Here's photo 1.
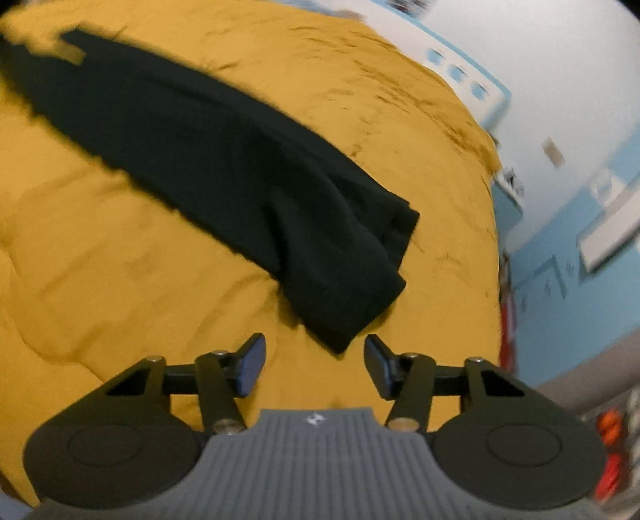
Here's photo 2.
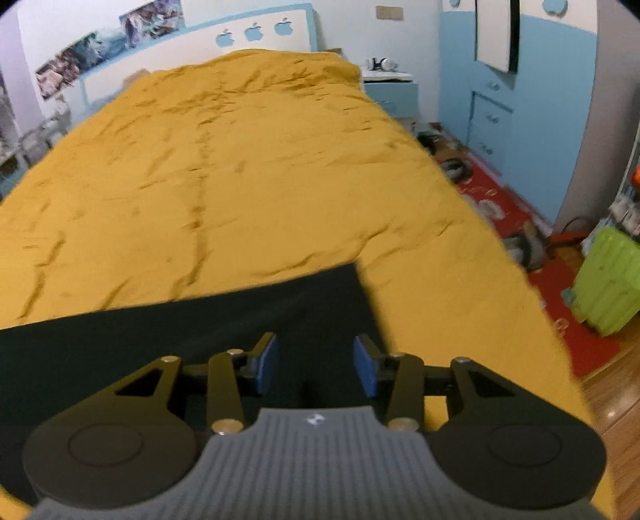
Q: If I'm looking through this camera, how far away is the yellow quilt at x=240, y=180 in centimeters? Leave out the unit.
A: 44.2
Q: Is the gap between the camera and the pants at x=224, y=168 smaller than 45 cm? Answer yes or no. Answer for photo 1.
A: yes
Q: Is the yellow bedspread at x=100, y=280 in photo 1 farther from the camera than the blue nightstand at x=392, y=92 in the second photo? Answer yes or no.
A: no
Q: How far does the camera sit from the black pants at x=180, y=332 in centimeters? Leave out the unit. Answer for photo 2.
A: 24.1
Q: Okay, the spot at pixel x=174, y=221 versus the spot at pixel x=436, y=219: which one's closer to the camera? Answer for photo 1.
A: spot at pixel x=174, y=221
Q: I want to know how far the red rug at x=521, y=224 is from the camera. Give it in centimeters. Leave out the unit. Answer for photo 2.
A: 107.5
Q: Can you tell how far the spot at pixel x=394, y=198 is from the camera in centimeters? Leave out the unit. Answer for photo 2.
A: 35.5
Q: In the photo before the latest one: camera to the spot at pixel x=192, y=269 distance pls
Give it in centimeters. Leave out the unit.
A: 20.1
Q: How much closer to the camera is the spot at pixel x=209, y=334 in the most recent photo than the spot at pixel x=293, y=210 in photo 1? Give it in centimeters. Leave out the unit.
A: 4.9
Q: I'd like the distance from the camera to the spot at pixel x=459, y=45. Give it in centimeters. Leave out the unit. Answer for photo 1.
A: 129.2
